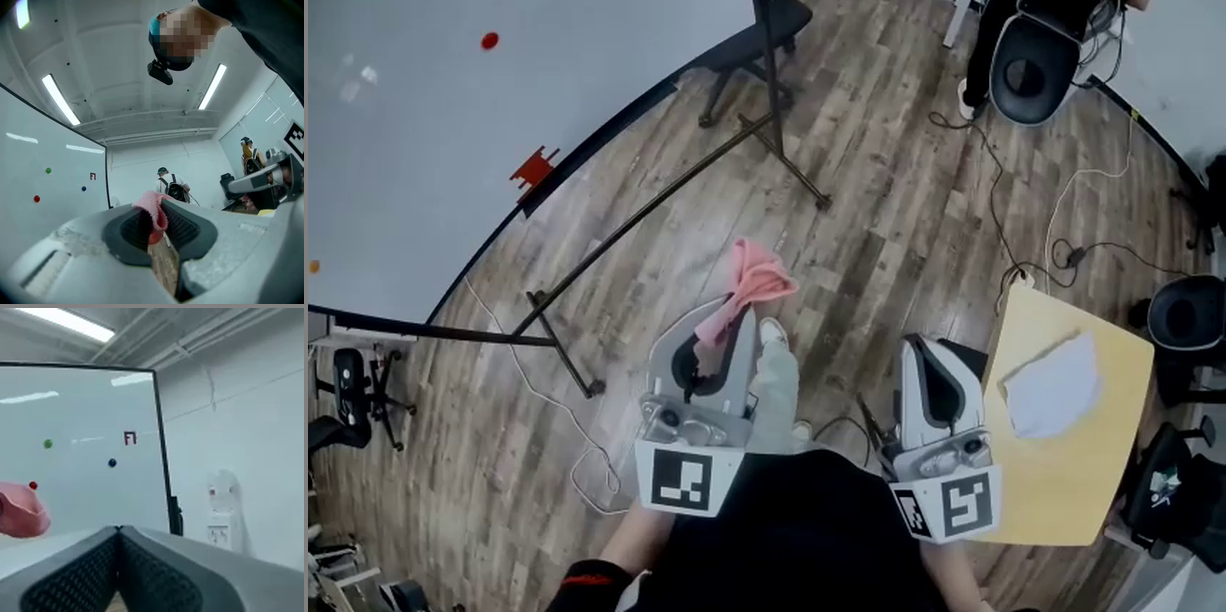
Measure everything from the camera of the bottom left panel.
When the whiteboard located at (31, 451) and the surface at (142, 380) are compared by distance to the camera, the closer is the whiteboard located at (31, 451).
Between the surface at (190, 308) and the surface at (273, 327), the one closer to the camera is the surface at (273, 327).
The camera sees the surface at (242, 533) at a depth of 9 ft.
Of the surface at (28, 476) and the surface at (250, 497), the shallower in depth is the surface at (28, 476).
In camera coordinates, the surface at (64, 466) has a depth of 3 ft.
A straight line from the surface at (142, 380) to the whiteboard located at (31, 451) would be 2 ft long.
